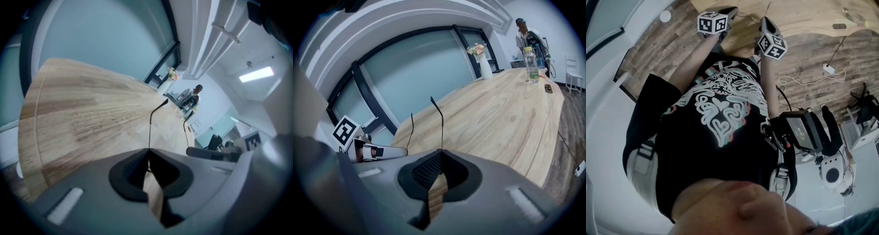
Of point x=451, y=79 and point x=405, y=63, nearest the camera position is point x=405, y=63.
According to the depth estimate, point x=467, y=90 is 513 millimeters from the camera.
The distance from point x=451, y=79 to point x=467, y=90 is 666 millimeters.
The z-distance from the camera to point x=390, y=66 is 694 millimeters.
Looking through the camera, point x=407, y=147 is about 241 millimeters away.
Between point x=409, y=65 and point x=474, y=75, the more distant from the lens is point x=474, y=75.
